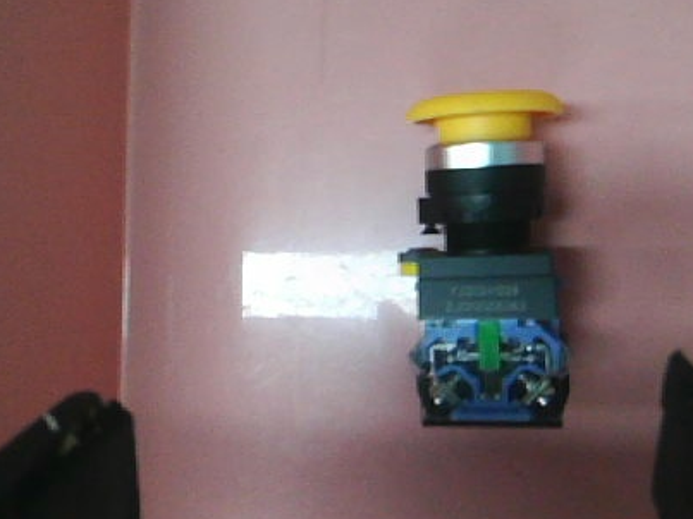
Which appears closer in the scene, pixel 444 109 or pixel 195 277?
pixel 444 109

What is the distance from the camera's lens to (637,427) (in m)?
0.22

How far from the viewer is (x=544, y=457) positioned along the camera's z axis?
0.736 feet

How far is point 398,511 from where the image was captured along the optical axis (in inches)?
9.12

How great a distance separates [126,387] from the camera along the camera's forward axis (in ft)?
0.81

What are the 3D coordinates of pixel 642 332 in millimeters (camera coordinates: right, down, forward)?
(77, 19, 219)

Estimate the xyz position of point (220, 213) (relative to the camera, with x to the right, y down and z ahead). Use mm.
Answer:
(-36, -13, 243)

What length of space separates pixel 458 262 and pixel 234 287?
7.2 centimetres

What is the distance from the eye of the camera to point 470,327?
19.9 centimetres

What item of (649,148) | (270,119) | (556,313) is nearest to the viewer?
(556,313)

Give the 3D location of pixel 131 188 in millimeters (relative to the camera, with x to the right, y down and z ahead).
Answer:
(-63, -21, 249)

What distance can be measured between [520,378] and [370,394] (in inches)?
2.01

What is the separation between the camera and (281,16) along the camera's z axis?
9.47 inches

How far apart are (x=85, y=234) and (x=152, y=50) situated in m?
0.06

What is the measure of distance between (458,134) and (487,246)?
0.090ft

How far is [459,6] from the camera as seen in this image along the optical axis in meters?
0.23

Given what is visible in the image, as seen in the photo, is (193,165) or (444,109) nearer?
(444,109)

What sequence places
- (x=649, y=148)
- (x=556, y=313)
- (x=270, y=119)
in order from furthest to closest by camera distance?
1. (x=270, y=119)
2. (x=649, y=148)
3. (x=556, y=313)

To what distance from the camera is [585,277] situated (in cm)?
22.3

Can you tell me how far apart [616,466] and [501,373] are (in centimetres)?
4.9

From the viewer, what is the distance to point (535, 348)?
7.73 inches

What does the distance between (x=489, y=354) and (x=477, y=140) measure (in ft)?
0.17

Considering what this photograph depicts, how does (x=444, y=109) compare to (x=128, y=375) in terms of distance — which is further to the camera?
(x=128, y=375)
